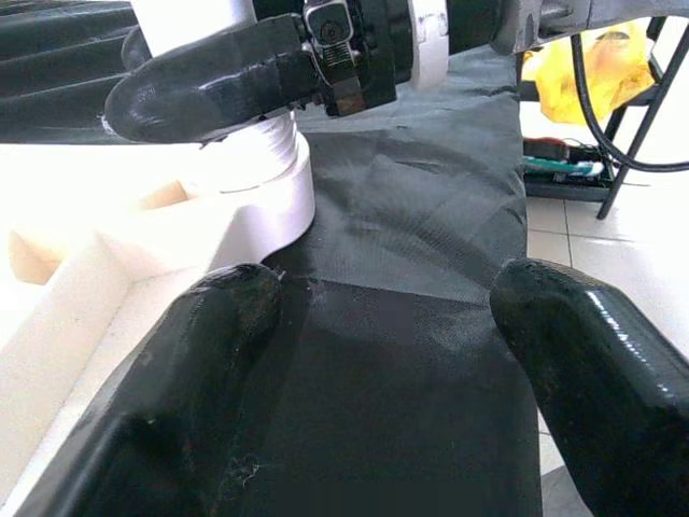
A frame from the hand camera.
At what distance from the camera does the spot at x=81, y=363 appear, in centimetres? 15.4 cm.
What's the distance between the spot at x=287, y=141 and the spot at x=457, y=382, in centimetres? 10.3 cm.
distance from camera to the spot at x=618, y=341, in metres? 0.063 m.
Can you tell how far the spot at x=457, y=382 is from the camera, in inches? 5.5 in.
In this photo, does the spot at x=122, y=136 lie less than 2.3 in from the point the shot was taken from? No.
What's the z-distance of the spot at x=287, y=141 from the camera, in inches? 6.4 in.
